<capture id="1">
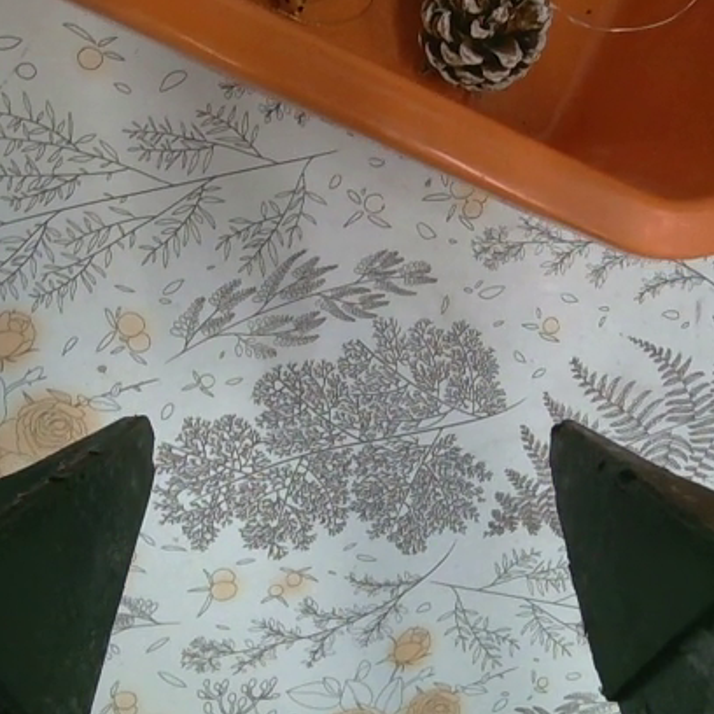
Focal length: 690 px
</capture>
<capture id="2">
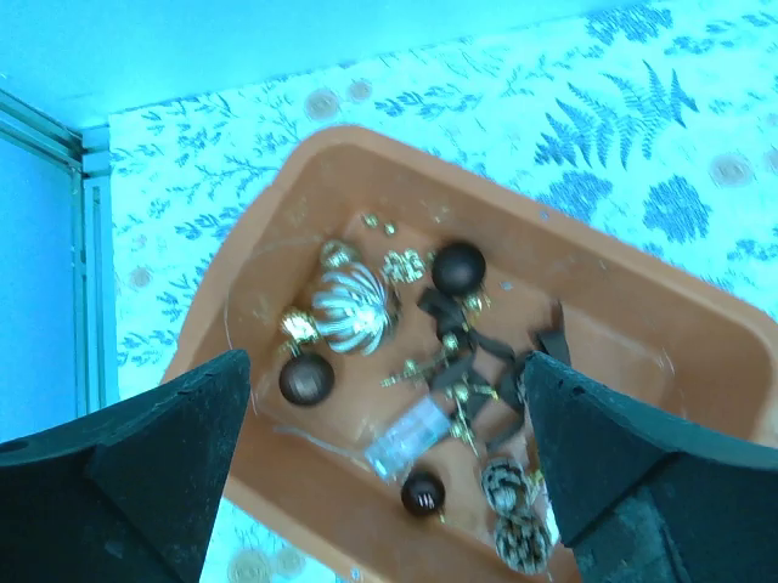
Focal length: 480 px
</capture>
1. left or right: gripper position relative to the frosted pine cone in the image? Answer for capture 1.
left
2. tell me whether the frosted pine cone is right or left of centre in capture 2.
right
